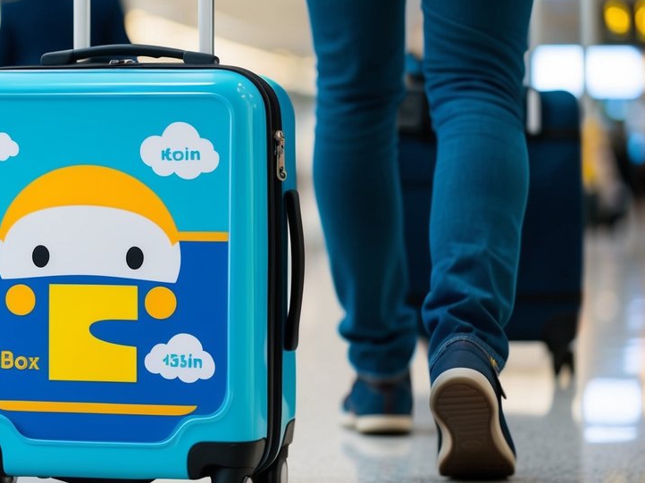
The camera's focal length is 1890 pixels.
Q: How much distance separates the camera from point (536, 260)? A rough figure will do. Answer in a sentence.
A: The depth of point (536, 260) is 3.7 m.
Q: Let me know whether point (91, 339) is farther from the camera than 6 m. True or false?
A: False.
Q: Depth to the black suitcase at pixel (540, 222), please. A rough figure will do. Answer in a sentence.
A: The camera sees the black suitcase at pixel (540, 222) at a depth of 3.7 m.
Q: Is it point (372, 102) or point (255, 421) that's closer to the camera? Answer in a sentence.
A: Of the two, point (372, 102) and point (255, 421), the one nearest the camera is point (255, 421).
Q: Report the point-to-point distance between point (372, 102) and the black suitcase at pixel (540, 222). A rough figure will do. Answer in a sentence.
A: The distance from point (372, 102) to the black suitcase at pixel (540, 222) is 0.9 m.
